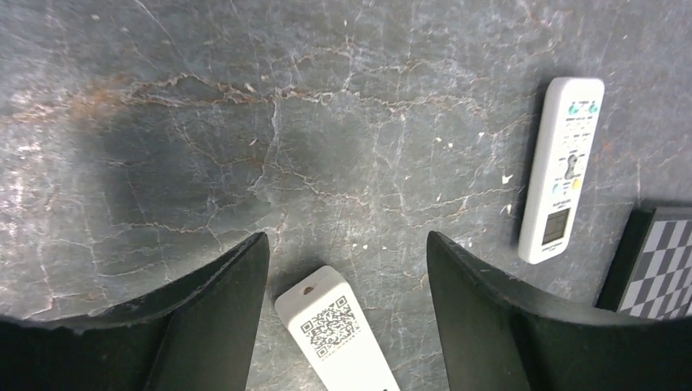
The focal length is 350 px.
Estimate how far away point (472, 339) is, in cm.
9.2
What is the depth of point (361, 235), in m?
0.191
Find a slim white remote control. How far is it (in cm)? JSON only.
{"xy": [575, 93], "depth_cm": 22.1}
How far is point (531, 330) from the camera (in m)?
0.062
